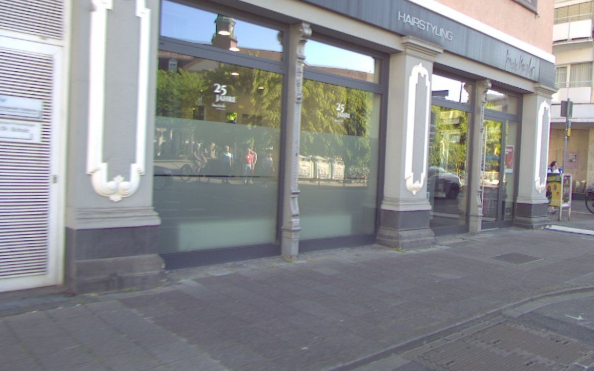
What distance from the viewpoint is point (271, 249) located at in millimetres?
6684

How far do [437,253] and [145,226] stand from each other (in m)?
5.65

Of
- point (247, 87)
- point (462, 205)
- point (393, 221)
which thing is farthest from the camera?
point (247, 87)

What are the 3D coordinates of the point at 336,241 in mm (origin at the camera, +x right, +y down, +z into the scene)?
(585, 800, 7529)

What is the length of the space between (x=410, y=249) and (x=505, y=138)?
15.6 ft

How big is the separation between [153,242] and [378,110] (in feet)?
14.2

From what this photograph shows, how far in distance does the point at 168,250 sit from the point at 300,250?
76.0 inches

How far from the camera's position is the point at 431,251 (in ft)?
25.0

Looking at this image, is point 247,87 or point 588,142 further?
point 588,142

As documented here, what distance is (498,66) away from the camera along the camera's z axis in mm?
10010

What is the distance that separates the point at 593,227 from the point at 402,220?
6520 mm

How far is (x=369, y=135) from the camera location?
327 inches

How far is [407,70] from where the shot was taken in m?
7.97

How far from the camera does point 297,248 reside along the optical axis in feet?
22.2

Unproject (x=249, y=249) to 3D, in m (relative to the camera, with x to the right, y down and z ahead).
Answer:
(-0.59, 0.78, 6.48)

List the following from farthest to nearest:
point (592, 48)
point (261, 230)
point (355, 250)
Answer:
point (592, 48) → point (355, 250) → point (261, 230)

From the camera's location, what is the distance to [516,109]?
1168 centimetres

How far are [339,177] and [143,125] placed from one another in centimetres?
1515

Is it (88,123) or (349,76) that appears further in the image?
(88,123)

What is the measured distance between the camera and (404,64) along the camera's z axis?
7.98 meters

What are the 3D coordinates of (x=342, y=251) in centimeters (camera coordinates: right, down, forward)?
(64, 90, 726)

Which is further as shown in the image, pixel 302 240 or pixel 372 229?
pixel 372 229

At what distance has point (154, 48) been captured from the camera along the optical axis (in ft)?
19.0
